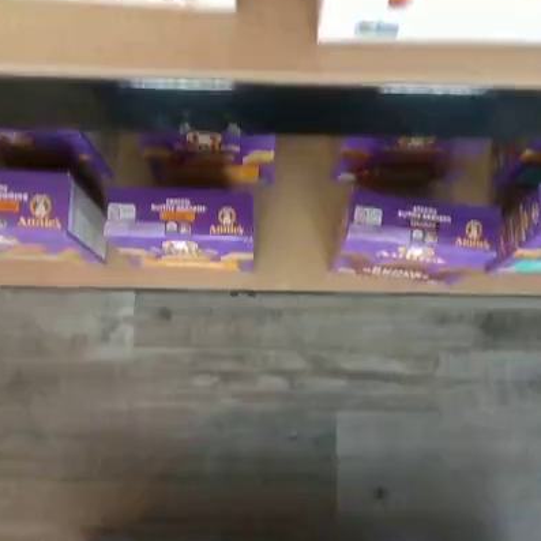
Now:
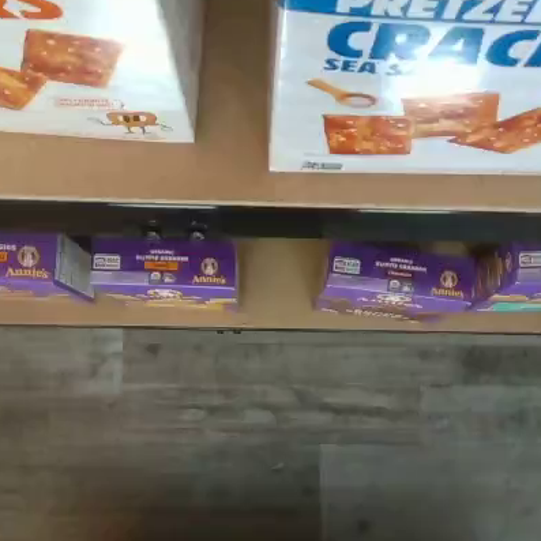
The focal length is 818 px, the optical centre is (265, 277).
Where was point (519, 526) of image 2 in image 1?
[540, 493]
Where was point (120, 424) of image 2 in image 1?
[132, 389]
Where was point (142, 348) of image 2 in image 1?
[154, 311]
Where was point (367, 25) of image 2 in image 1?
out of view
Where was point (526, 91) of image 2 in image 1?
out of view
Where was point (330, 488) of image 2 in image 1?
[346, 455]
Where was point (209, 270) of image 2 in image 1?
[226, 220]
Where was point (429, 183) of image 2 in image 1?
[491, 52]
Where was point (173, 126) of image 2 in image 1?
out of view
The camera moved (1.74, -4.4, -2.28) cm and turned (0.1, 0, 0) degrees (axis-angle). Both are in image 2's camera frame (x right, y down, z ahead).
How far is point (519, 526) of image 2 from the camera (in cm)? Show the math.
Match in image 1: (540, 493)
Lens distortion: small
With the camera's turn undone = (540, 493) rotated by (-0.1, 0, 0) degrees = (540, 495)
Shift in y = 495 - 526 = -31 px
Pixels from centre = 495 - 277 = 218 px
Depth = (focal length · move down - pixels from centre · move ahead) / shift = (818 · (-4.4) - 218 · (-2.28)) / (-31) = (-3599.2 - (-497.04)) / (-31) = -3102.16 / (-31) = 100.1 cm
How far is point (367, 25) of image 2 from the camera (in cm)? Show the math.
Match in image 1: out of view, so can't triangulate
Estimated depth ≈ 19.6 cm
